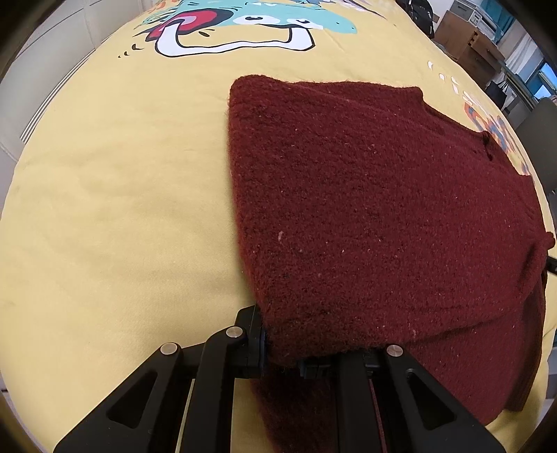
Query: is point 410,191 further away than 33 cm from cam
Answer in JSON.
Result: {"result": false}
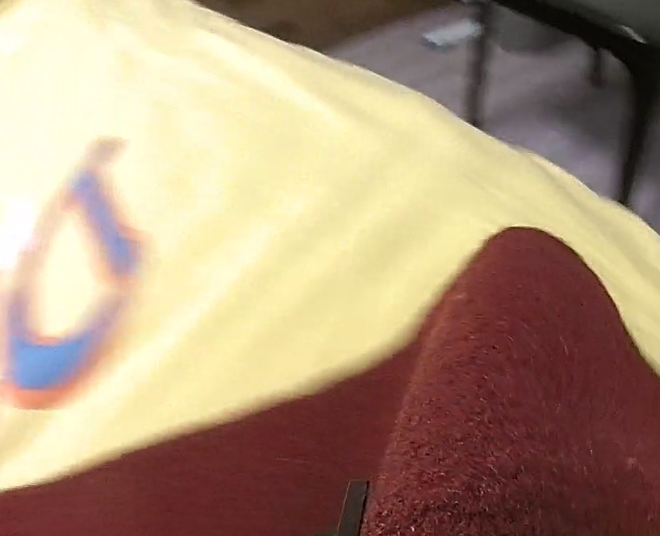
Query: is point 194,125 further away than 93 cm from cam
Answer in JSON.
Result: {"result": false}
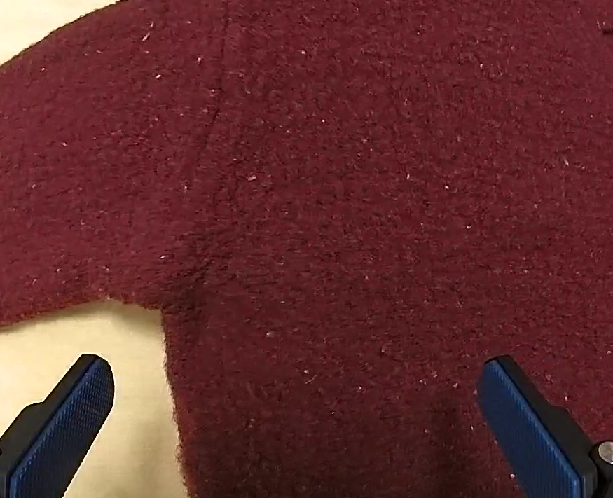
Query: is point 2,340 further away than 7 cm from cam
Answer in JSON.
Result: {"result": true}
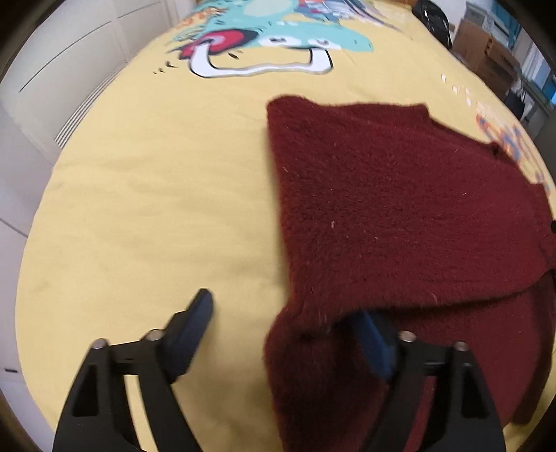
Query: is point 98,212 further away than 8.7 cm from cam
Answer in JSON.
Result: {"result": true}
